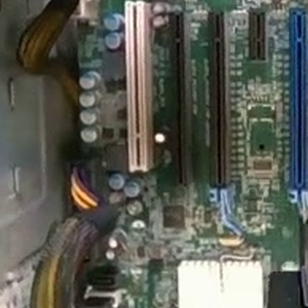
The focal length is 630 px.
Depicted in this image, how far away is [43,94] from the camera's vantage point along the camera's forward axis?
1.044 feet

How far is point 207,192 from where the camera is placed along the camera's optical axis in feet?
1.087

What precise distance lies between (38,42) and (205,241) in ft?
0.443

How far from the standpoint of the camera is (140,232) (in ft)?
1.125

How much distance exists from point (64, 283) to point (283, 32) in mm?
158

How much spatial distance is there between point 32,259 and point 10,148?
2.30 inches

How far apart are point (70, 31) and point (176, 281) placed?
14.3 cm

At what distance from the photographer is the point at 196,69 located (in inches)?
12.77

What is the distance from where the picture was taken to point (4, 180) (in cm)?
28.4

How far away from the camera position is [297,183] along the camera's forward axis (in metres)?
0.315

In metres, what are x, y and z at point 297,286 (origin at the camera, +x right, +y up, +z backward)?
(0.032, -0.029, -0.137)

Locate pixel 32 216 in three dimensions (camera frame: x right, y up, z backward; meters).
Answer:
(-0.055, -0.029, -0.311)

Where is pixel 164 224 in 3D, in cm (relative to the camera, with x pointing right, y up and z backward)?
(0.6, -3.7, -33.8)

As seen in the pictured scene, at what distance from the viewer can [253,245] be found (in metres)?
0.328

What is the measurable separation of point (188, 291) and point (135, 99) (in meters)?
0.105

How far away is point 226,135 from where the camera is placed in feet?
1.055

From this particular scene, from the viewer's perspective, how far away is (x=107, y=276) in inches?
13.61
